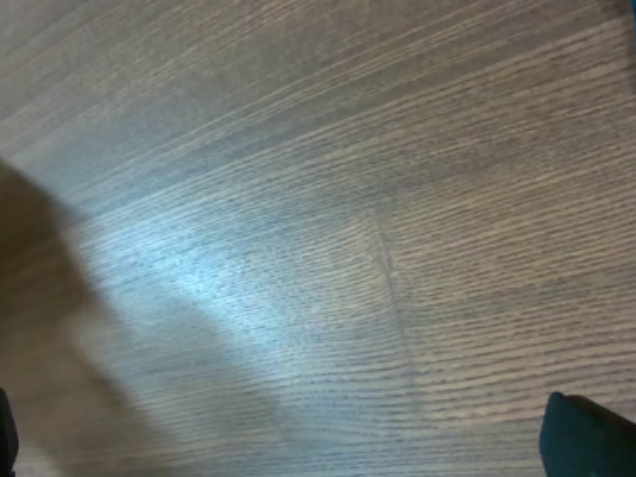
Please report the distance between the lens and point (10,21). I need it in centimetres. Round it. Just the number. 36
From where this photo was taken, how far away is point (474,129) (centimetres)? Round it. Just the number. 23
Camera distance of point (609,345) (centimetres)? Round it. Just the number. 21
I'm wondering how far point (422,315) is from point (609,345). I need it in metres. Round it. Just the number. 0.07
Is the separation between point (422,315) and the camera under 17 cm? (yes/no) no
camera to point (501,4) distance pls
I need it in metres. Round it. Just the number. 0.22
